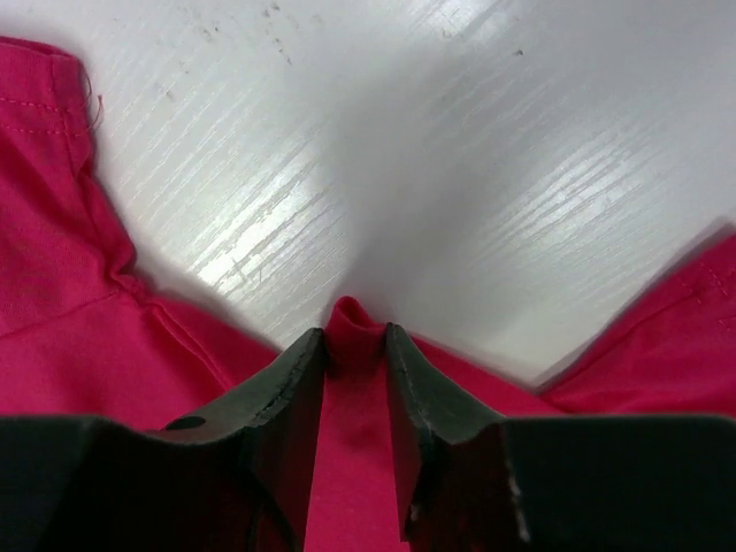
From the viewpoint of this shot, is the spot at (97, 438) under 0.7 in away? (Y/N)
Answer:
N
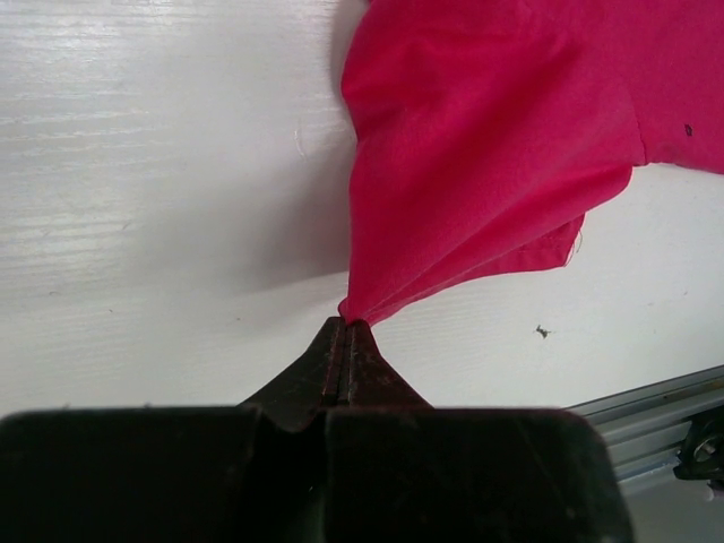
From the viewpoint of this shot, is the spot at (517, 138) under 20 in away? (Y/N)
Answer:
Y
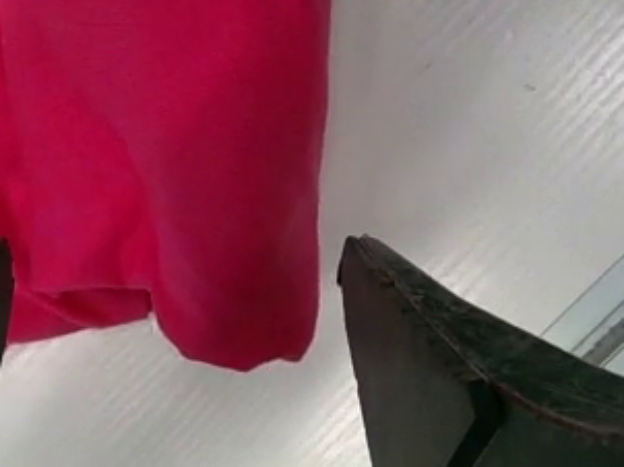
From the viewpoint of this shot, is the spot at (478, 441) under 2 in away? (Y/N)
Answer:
N
